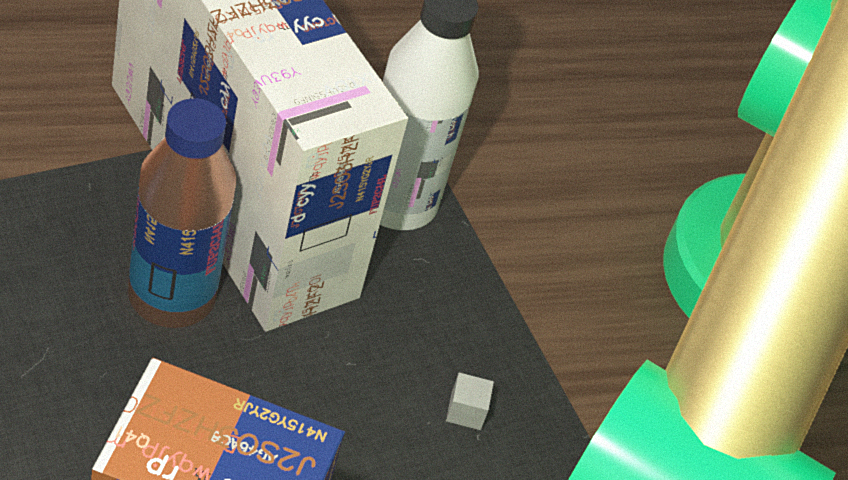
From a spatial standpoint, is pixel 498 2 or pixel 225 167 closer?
pixel 225 167

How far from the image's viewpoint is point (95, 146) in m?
1.116

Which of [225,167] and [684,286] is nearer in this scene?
[225,167]

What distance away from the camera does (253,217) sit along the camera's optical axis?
1.016 m

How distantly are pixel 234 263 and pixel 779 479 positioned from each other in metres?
0.357

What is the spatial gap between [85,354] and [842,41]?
44.1 centimetres

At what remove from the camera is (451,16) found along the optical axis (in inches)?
39.50

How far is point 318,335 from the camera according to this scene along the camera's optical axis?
105.8 centimetres

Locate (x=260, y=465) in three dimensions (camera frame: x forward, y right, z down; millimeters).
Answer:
(810, -72, 99)

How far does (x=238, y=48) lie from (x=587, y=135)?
1.018 ft

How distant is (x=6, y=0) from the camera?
117.8 cm

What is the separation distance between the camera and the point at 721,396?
857 millimetres

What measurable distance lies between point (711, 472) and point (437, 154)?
0.298m

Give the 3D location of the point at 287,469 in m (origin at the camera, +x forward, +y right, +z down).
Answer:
(0.811, -0.060, 0.101)

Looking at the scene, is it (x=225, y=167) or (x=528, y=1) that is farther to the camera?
(x=528, y=1)

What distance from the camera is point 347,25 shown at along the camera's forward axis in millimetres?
1223

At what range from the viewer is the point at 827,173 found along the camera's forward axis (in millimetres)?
851
